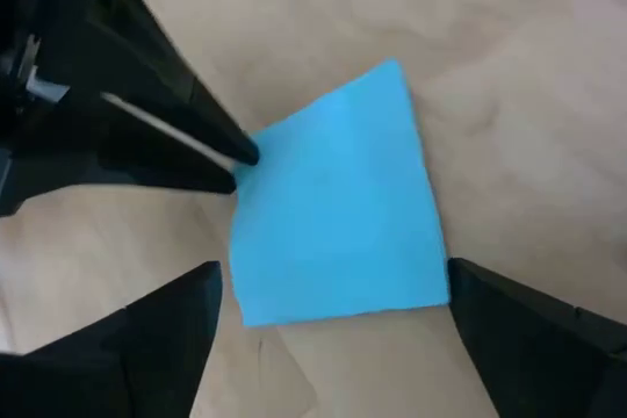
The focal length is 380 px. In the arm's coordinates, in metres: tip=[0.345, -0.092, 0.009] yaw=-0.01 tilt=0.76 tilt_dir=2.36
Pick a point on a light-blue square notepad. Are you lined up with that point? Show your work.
Light-blue square notepad: pixel (337, 244)
Going straight down, the gripper lands at: (346, 274)
Gap right in the picture: about -0.003 m
Gap up in the picture: about 0.010 m
Picture right, in the arm's axes = (cos(yaw), sin(yaw)) = (cos(-0.01), sin(-0.01)) = (1.000, -0.010)
Picture up, in the arm's axes = (-sin(yaw), cos(yaw)) = (0.010, 1.000)
Move = gap right * picture right + gap up * picture up = -0.003 * (1.000, -0.010) + 0.010 * (0.010, 1.000) = (-0.003, 0.010) m
Target = tip + move = (0.345, -0.092) + (-0.003, 0.010) = (0.342, -0.082) m
Length of the move = sqrt((-0.003)^2 + 0.010^2) = 0.010 m
Lined up (within 0.02 m)? 0.010 < 0.02, so yes
